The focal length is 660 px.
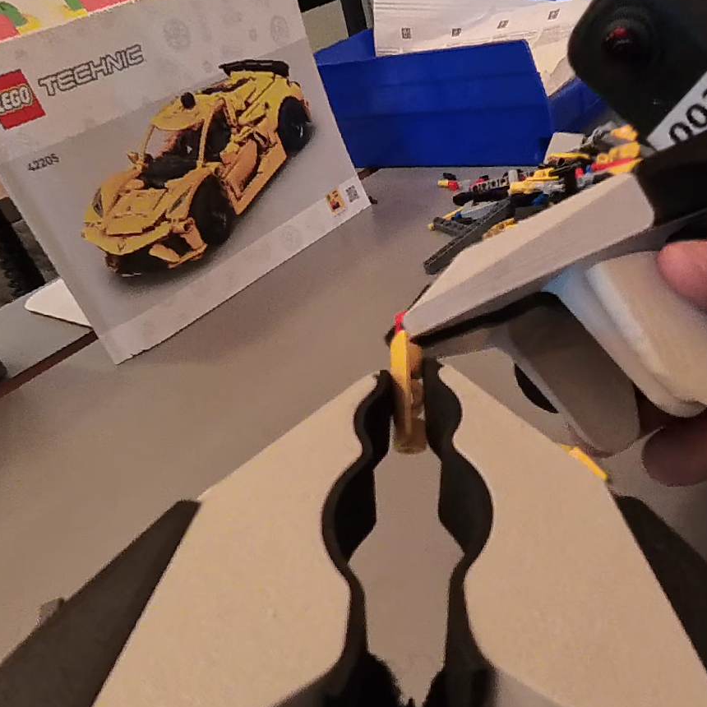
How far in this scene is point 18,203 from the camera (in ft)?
1.418

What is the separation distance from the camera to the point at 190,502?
9.5 centimetres

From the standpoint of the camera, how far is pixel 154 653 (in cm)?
7.1

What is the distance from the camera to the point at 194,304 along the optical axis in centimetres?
50.9

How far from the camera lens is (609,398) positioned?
0.597 ft

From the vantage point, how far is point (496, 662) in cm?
6.7

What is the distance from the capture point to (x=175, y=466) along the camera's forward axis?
1.172 feet

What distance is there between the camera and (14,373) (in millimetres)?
516

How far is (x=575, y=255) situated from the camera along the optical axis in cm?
14.9
